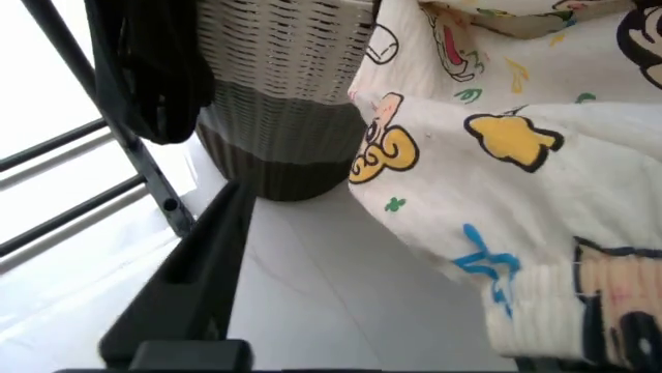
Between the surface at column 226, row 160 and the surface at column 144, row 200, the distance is 7.7 inches.
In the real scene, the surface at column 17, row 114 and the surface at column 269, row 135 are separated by 21.7 inches, point to point.
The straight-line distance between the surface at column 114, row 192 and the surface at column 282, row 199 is 12.4 inches.
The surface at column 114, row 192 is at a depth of 24.8 inches.
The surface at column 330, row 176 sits 25.5 inches from the camera.
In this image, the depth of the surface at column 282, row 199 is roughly 27.5 inches.
